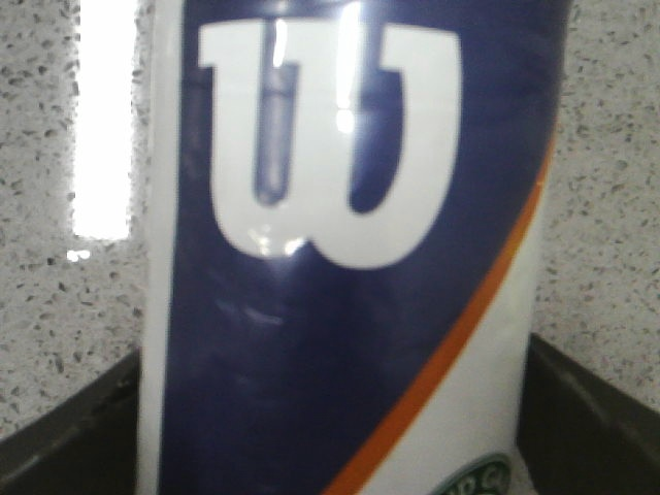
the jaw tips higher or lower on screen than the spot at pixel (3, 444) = higher
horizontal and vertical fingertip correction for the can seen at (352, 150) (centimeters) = right by 0.1, up by 5.8
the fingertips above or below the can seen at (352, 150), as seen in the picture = below
